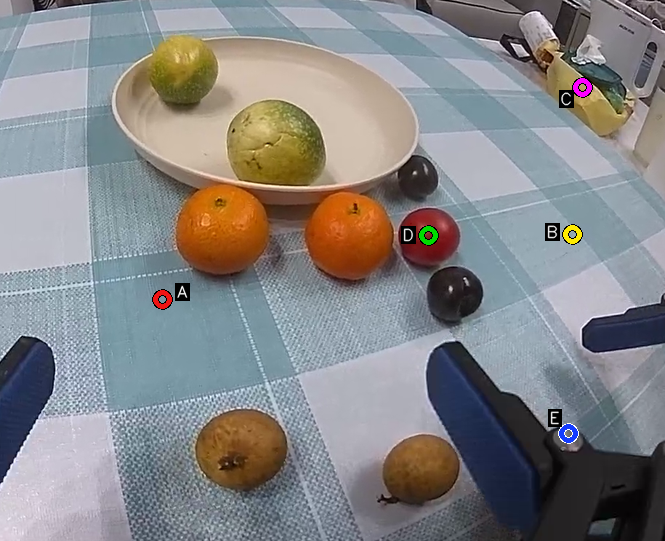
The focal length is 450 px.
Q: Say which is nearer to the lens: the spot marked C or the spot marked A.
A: Should be the spot marked A.
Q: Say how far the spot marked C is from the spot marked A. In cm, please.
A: That's roughly 72.9 cm.
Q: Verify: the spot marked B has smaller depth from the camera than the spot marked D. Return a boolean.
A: false
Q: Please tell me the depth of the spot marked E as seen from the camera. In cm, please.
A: Close to 7.9 cm.
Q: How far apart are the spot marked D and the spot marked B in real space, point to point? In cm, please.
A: Around 14.4 cm, point to point.
